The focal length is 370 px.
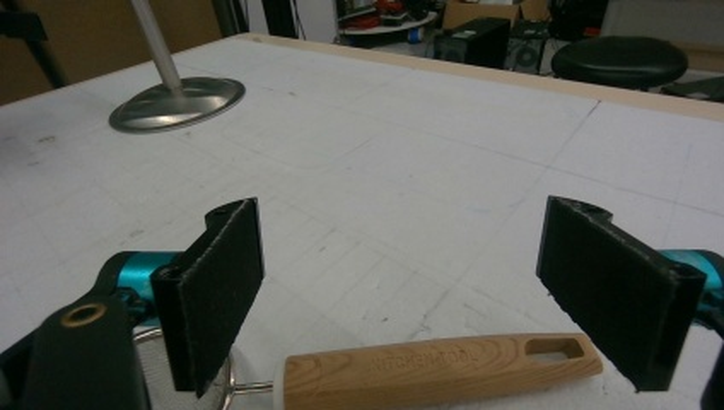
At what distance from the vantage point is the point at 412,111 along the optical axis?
0.34 metres

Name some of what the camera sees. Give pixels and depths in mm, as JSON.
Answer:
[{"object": "handle", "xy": [439, 369], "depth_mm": 132}]

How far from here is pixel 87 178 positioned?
307mm

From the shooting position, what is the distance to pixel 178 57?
59.5 centimetres

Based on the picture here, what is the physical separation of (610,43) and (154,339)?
50.13 inches

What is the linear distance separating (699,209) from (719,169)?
0.05m

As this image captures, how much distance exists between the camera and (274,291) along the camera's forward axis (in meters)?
0.19

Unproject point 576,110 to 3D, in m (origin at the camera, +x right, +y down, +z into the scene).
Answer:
(0.181, -0.079, 0.311)

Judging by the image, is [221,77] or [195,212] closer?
[195,212]

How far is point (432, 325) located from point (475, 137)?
177 millimetres

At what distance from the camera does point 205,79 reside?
17.79 inches

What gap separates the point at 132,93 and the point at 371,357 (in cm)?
49.3

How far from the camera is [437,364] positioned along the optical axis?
5.26 inches

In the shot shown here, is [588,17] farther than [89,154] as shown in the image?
Yes

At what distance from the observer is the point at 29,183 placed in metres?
0.31

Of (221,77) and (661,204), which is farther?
(221,77)

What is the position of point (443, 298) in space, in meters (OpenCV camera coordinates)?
(0.039, 0.044, 0.176)

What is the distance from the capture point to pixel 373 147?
0.976ft
